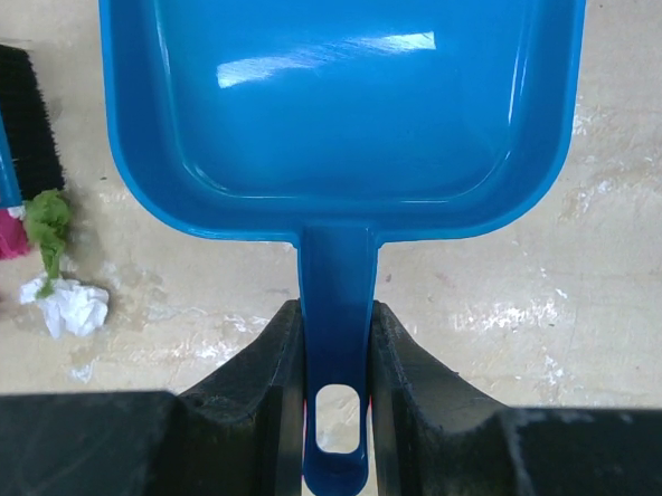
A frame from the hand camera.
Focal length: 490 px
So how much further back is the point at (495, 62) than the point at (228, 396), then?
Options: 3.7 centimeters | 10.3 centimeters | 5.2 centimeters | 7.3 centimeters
5.2 centimeters

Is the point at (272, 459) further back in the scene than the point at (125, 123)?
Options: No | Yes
No

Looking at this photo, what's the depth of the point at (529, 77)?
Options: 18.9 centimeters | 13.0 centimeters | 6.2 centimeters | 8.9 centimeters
13.0 centimeters

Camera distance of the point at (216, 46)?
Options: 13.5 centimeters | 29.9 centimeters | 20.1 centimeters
13.5 centimeters

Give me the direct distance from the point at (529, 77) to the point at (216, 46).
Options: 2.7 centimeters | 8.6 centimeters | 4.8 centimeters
8.6 centimeters

